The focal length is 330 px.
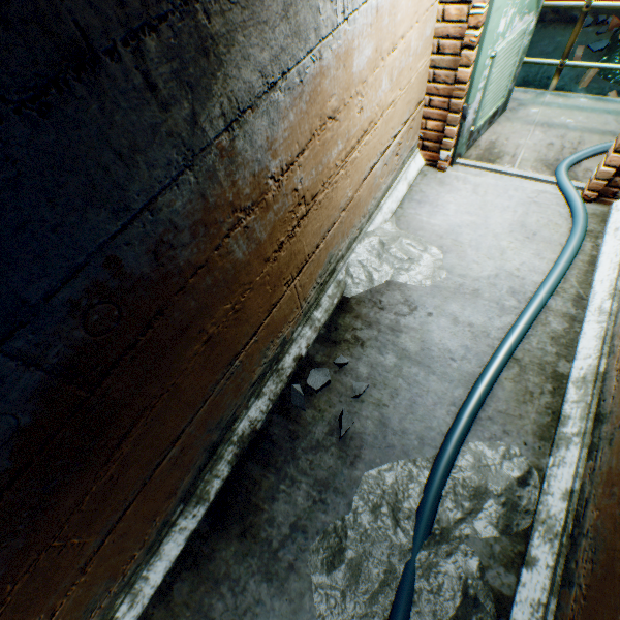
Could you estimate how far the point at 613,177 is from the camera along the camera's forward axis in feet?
8.28

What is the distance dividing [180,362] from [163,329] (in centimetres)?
21

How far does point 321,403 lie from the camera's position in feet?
7.19

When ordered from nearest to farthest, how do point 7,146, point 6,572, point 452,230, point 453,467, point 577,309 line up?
point 7,146 → point 6,572 → point 453,467 → point 577,309 → point 452,230

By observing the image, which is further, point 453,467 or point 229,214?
point 453,467

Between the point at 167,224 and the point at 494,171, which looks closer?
the point at 167,224

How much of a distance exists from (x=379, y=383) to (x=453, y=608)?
1.11m

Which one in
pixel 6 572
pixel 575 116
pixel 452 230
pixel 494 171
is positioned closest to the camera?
pixel 6 572

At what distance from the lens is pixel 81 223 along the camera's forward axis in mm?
818

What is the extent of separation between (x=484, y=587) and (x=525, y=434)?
2.63ft

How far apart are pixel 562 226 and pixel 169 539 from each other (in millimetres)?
3462

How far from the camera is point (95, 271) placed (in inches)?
35.3

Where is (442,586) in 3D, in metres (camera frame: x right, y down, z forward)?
(0.61, 1.27, 1.56)

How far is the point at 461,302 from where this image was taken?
7.98 ft

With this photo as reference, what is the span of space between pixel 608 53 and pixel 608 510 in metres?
6.72

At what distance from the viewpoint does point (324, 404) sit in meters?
2.18

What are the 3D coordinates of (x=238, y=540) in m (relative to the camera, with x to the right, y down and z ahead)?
(-0.40, 1.29, 1.86)

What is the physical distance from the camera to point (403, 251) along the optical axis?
104 inches

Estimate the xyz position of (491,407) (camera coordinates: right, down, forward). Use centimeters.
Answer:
(110, 59, 204)

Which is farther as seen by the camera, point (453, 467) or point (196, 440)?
point (453, 467)

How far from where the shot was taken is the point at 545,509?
1.70 metres

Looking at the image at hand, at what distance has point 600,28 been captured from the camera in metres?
5.01

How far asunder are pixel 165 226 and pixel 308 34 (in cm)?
94
